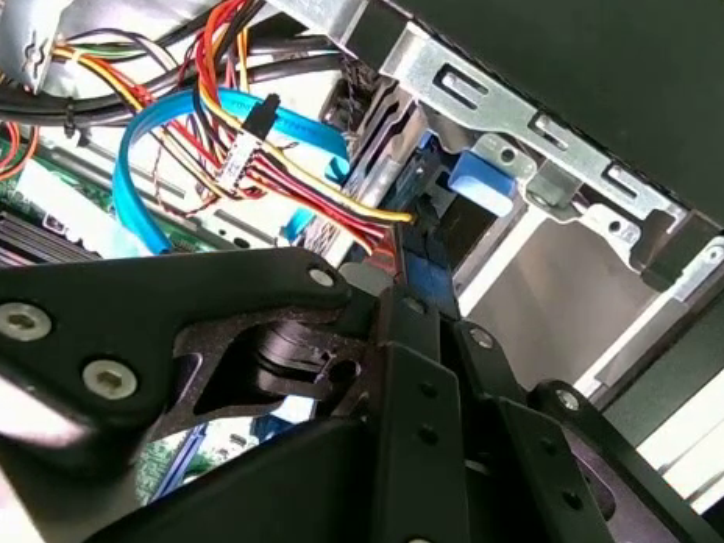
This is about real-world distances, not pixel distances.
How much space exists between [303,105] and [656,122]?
0.19 meters

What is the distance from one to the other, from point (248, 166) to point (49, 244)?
0.21 metres

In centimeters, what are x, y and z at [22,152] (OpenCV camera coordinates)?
(-16.0, -5.6, 29.4)

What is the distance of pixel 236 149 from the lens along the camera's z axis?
0.15 meters

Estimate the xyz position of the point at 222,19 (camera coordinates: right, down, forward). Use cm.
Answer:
(-3.6, -6.5, 16.3)

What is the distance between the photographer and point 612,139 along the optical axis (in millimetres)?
137

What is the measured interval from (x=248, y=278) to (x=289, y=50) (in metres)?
0.15

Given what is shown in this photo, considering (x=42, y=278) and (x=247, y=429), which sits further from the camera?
(x=247, y=429)

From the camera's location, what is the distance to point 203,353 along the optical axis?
9.5 cm

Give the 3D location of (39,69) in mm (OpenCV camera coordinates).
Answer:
(-123, -77, 240)

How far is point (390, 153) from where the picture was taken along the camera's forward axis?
182 mm

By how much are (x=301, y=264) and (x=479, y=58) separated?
0.06 metres

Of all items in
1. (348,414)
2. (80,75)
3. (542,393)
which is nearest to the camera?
(348,414)

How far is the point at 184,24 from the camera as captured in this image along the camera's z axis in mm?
287

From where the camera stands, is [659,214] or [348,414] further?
[659,214]

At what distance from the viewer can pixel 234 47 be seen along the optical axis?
221 mm

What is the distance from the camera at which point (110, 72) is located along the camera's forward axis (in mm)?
232

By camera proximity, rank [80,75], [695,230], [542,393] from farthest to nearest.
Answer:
[80,75], [695,230], [542,393]

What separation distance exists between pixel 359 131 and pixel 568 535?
0.20m

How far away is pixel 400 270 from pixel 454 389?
0.05 meters

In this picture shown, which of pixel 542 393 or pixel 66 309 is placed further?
pixel 542 393

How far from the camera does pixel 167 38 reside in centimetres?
28.8

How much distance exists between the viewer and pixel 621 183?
14.7 cm
